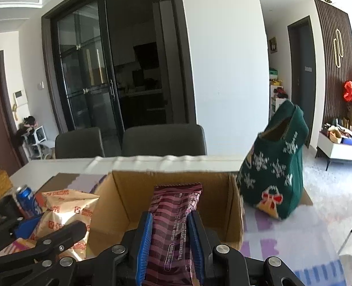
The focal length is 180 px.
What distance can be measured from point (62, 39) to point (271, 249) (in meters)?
2.312

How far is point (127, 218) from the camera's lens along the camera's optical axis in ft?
1.229

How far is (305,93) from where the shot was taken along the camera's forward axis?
8.219ft

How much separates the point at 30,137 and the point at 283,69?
4.435 m

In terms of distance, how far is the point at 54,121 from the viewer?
1708mm

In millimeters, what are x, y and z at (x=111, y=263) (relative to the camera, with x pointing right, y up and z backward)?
(-28, -51, -58)

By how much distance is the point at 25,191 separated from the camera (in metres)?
0.375

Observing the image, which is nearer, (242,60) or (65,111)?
(242,60)

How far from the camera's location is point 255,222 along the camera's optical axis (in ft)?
1.144

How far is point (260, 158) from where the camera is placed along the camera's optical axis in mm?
334

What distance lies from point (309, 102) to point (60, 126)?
373.1 centimetres

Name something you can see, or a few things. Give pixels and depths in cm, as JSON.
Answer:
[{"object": "maroon snack bar", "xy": [171, 234], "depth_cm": 10.3}]

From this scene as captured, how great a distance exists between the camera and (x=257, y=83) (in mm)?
1211

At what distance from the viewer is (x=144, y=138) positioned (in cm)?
76.4

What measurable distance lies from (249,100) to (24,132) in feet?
7.963

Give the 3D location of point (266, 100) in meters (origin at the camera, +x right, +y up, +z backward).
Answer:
(0.710, 0.362, -1.246)

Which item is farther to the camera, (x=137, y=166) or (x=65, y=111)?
(x=65, y=111)

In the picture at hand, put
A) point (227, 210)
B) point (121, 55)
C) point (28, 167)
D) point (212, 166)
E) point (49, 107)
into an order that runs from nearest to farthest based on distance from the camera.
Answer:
point (227, 210), point (212, 166), point (28, 167), point (49, 107), point (121, 55)
